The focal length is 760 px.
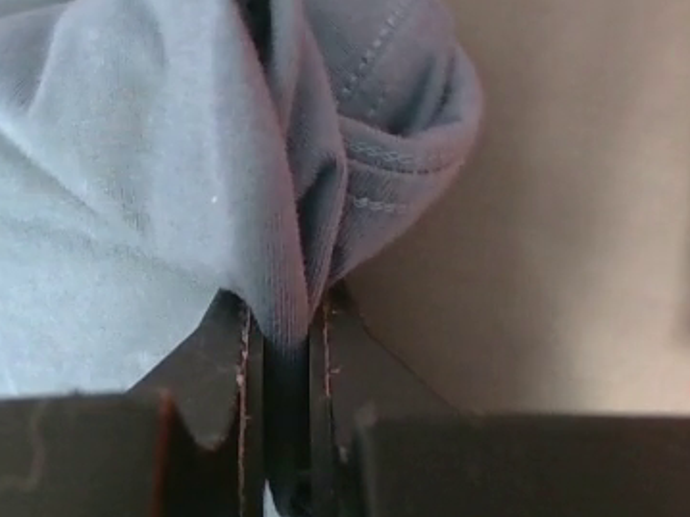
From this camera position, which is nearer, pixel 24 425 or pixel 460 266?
pixel 24 425

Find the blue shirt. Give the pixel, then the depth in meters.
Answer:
[37, 216], 0.174 meters

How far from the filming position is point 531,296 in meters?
0.17

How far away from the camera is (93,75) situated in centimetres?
15.5

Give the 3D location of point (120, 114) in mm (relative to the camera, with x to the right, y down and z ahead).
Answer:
(-47, -30, 153)

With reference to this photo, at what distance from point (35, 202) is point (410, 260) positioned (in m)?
0.09

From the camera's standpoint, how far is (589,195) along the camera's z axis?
16.3cm

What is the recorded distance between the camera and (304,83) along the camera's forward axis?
0.431 feet

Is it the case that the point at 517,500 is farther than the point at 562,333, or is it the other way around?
the point at 562,333

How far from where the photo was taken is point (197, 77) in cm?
13.9

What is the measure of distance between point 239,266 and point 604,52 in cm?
9.1

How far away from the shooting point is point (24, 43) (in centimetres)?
16.7

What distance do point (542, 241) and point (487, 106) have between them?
0.106 ft

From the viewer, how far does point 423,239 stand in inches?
6.98

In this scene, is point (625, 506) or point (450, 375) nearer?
point (625, 506)

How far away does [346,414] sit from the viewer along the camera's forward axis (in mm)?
78

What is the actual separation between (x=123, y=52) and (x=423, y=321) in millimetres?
92

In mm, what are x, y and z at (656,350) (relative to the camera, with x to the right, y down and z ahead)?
(68, 20, 169)
